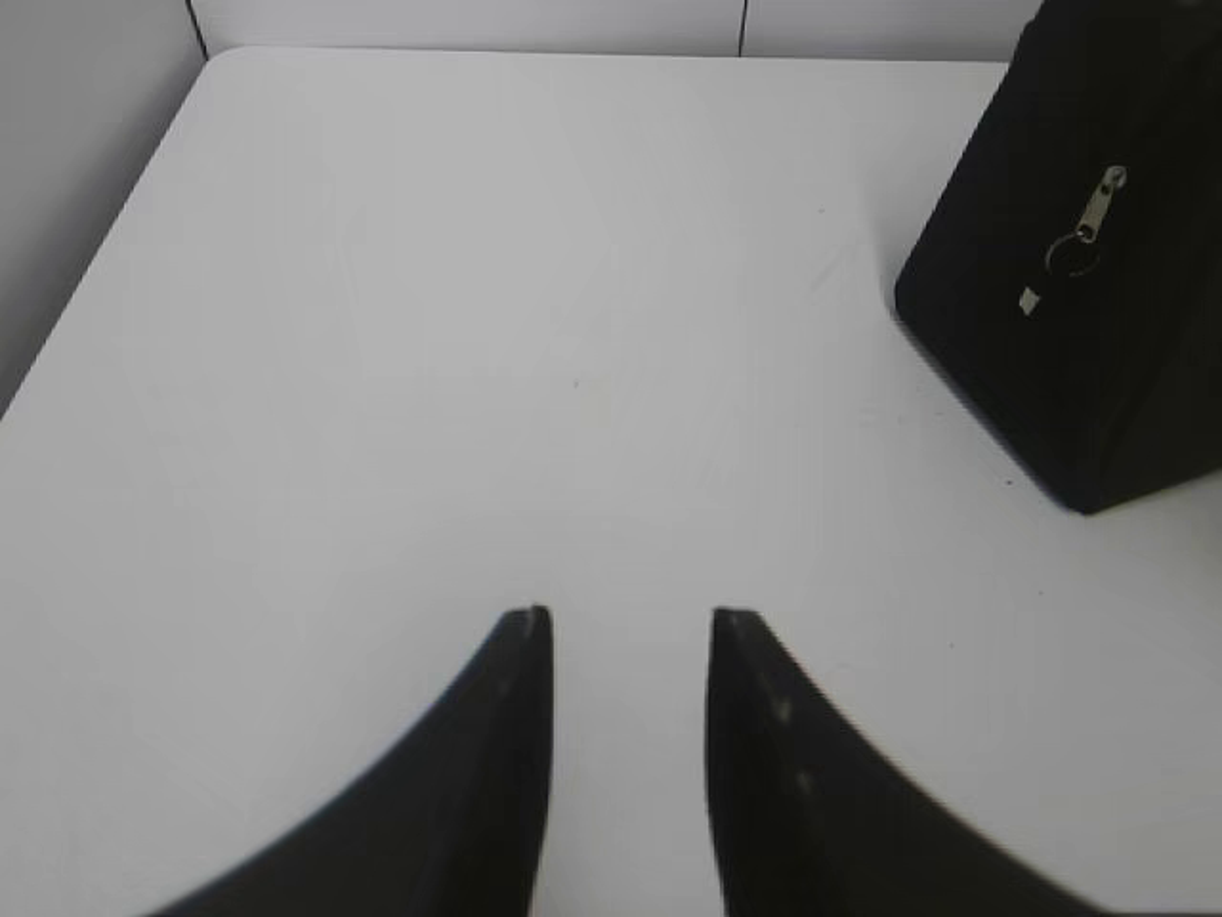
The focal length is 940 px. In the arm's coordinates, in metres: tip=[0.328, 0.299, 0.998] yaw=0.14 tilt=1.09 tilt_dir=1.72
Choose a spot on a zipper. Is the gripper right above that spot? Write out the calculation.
Zipper: pixel (1095, 205)
Going straight down, the gripper lands: below the image
Gap right in the image: about 0.186 m
Gap up in the image: about 0.266 m
Image right, in the arm's axes = (cos(yaw), sin(yaw)) = (cos(0.14), sin(0.14)) = (0.990, 0.140)
Image up, in the arm's axes = (-sin(yaw), cos(yaw)) = (-0.140, 0.990)
Move = gap right * image right + gap up * image up = 0.186 * (0.990, 0.140) + 0.266 * (-0.140, 0.990) = (0.147, 0.289) m
New position = tip + move = (0.328, 0.299) + (0.147, 0.289) = (0.475, 0.588) m
Distance to move = sqrt(0.147^2 + 0.289^2) = 0.324 m
Lined up (within 0.02 m)? 0.324 >= 0.02, so no
